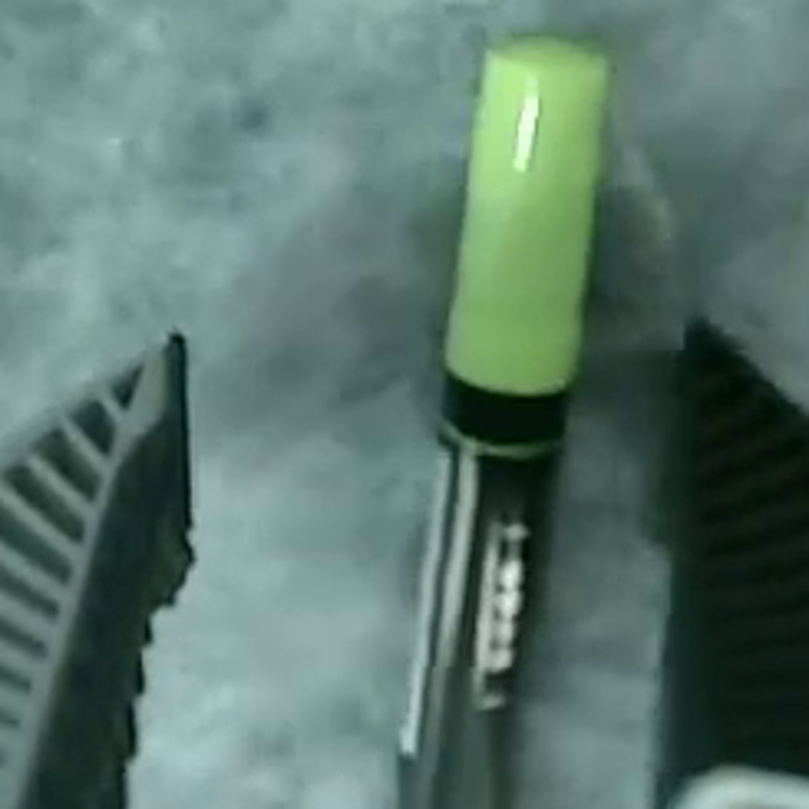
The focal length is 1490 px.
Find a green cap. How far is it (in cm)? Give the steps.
Location: (529, 226)
Edges: (508, 393), (550, 38)
Size in pixels = sqrt((550 - 508)**2 + (393 - 38)**2) = 357 px
Physical size ~ 2.9 cm
Depth = focal length * physical size / size in pixels = 1490 * 2.9 / 357 = 12.1 cm
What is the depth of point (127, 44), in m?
0.121
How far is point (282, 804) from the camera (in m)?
0.137
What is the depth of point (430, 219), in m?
0.123
